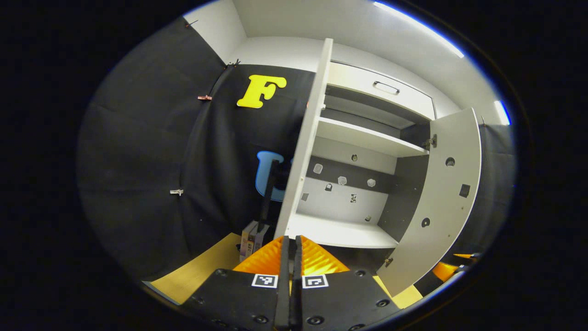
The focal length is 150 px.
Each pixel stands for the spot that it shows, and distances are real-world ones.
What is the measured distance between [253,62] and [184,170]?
1.056 metres

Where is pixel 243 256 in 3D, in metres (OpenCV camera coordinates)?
(-0.235, 0.482, 0.552)

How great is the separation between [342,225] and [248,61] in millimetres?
1468

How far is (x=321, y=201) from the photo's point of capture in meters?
0.710

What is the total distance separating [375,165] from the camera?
683 mm

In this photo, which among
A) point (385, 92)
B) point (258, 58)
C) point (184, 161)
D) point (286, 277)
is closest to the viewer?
point (286, 277)

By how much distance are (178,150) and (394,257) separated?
1.234 m

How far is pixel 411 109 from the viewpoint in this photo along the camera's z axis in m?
0.398

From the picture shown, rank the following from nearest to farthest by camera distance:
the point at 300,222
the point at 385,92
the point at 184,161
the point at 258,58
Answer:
the point at 385,92 < the point at 300,222 < the point at 184,161 < the point at 258,58

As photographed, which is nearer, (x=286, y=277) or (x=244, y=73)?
(x=286, y=277)

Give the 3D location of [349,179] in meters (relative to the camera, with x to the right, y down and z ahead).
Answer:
(0.281, 0.070, 0.698)

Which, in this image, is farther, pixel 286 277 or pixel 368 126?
pixel 368 126

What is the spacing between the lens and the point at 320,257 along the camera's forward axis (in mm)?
90

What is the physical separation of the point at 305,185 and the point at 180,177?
756 mm

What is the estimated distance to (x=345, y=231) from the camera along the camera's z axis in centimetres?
54.3

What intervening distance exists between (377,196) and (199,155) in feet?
3.547

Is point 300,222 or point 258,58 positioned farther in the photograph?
point 258,58

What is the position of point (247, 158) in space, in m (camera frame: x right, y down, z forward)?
(-0.271, -0.057, 0.840)

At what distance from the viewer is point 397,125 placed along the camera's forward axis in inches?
23.81

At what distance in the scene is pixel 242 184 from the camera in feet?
2.763

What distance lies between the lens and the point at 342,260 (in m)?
0.565

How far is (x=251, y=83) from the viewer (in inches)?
32.46

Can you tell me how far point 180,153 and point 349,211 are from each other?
1020 millimetres
